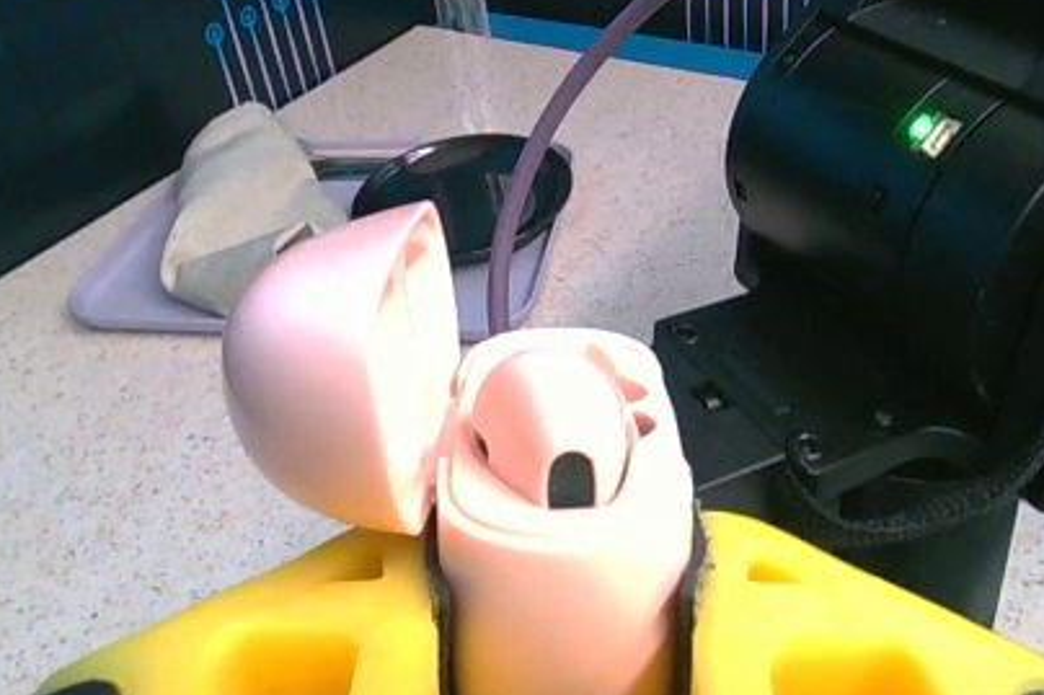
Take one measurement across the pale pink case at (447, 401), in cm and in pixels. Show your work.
Real size ≈ 4.5 cm
Opposite edges: (319, 238), (671, 685)
Size in pixels = √((671 − 319)² + (685 − 238)²) = 569 px
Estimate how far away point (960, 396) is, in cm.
17.3
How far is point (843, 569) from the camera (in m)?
0.077
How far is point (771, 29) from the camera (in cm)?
86.8
